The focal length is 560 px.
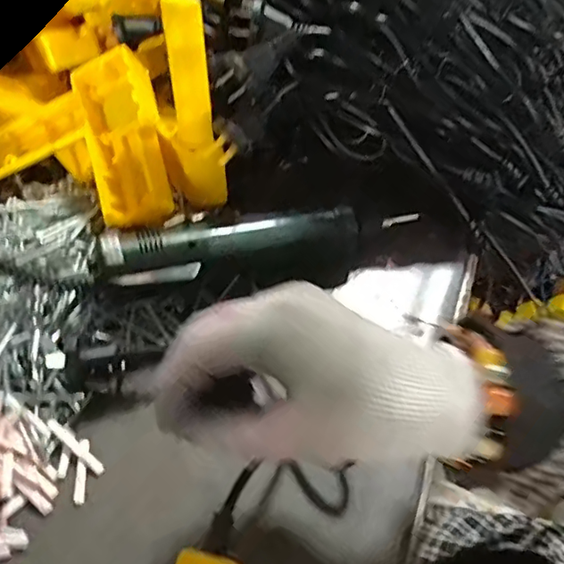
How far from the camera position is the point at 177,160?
1.362 feet

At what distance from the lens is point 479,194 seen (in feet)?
1.426

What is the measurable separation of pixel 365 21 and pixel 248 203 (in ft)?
0.612

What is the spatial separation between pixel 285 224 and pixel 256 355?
19.0 cm

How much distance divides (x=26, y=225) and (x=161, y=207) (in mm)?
94

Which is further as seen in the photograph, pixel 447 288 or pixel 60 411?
pixel 447 288

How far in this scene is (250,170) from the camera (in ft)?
1.615

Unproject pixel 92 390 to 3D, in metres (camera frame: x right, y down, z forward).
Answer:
(-0.123, 0.071, 0.364)

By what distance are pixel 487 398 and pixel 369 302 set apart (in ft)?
0.626

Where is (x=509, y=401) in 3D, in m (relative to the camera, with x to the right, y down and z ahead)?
(0.093, 0.049, 0.228)

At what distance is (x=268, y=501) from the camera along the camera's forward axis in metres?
0.331

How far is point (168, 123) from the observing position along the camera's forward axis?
0.426 m

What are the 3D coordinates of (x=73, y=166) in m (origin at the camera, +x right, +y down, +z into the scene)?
(-0.155, -0.086, 0.416)

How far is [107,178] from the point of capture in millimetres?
400

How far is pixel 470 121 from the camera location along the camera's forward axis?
418 mm

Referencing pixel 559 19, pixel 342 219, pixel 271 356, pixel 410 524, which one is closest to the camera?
pixel 271 356

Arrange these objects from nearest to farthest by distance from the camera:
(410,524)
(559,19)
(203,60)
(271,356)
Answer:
1. (271,356)
2. (410,524)
3. (203,60)
4. (559,19)

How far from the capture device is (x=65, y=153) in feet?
1.382

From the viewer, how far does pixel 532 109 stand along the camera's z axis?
0.433m

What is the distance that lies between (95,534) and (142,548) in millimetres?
28

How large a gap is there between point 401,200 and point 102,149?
23.6cm

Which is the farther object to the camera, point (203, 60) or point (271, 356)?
point (203, 60)

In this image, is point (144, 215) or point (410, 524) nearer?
point (410, 524)
